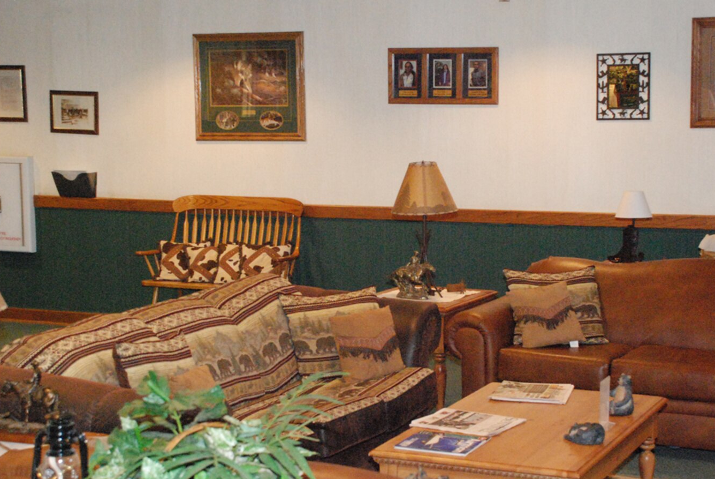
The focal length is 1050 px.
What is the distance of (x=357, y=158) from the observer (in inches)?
328

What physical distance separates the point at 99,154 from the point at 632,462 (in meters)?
5.56

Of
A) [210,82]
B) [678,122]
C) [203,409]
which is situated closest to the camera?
[203,409]

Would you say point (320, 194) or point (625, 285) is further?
point (320, 194)

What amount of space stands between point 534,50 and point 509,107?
0.46 meters

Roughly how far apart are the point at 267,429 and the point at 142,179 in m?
7.19

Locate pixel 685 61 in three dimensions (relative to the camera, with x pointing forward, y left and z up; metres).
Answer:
(7.31, -2.29, 1.24)

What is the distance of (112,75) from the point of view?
355 inches

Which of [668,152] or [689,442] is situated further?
[668,152]

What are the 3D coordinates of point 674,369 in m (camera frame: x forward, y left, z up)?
(5.36, -1.63, -0.67)

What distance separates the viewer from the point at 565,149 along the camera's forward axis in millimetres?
7708

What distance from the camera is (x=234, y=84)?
8.64 metres

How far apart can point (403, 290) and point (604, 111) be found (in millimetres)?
2200

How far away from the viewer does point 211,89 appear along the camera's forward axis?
28.6 feet

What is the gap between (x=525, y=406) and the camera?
181 inches

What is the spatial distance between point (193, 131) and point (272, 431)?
22.9 ft

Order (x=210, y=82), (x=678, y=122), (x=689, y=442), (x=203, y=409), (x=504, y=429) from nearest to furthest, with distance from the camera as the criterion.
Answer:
(x=203, y=409)
(x=504, y=429)
(x=689, y=442)
(x=678, y=122)
(x=210, y=82)

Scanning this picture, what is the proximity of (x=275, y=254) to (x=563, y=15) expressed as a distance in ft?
9.00

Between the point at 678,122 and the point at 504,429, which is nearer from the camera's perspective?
the point at 504,429

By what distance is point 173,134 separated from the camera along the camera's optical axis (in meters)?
8.88

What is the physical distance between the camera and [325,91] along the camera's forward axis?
8.40m

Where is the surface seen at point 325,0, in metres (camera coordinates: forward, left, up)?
(8.33, 0.25, 1.87)

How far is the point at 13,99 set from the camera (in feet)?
30.6
